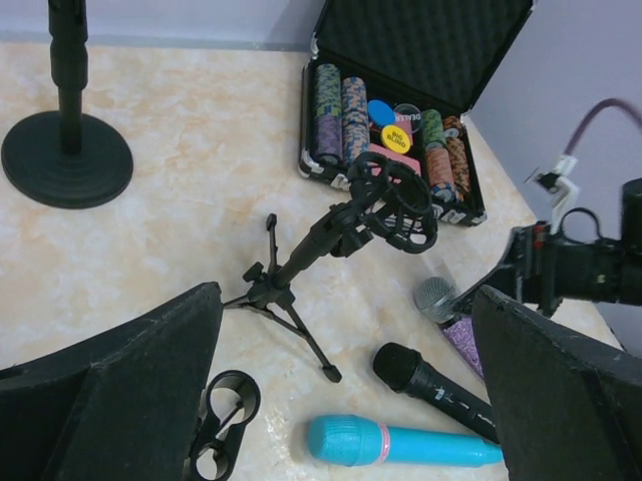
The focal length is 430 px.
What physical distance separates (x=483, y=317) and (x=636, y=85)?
0.747 meters

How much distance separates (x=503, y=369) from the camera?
4.55 inches

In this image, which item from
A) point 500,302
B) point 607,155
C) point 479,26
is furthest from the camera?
point 607,155

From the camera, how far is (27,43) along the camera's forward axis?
481 millimetres

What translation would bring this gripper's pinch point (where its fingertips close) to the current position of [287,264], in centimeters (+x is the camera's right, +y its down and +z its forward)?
(-3.5, 0.0, 21.5)

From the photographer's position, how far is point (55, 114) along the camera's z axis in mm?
435

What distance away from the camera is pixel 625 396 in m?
0.064

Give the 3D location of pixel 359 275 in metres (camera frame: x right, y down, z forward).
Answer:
(0.048, 0.043, 0.533)

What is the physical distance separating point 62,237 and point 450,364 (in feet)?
1.456

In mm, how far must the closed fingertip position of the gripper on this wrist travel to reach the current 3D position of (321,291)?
351

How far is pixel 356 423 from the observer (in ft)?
1.317

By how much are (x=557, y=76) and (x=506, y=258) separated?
514 millimetres

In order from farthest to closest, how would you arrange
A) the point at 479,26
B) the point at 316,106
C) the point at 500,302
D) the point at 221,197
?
the point at 479,26, the point at 316,106, the point at 221,197, the point at 500,302

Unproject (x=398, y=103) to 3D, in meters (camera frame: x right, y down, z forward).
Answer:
(0.127, -0.223, 0.701)

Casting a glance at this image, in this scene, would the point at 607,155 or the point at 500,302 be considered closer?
the point at 500,302

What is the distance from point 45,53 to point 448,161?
0.531 metres

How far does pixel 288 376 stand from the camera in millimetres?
434

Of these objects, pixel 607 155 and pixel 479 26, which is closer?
pixel 479 26

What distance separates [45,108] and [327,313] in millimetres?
364

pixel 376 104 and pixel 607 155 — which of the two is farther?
pixel 607 155

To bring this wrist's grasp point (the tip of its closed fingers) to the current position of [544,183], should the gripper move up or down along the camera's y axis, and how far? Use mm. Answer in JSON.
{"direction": "up", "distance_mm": 77}

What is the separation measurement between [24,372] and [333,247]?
0.266 meters

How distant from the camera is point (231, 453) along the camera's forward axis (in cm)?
20.7

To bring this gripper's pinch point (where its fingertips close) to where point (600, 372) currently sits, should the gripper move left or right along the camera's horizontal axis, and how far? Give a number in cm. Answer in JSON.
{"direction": "right", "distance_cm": 4.2}

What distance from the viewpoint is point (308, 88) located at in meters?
0.607

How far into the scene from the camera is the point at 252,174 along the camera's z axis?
0.533m

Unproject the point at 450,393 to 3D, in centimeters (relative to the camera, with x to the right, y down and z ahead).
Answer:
(14.0, 16.5, 46.0)
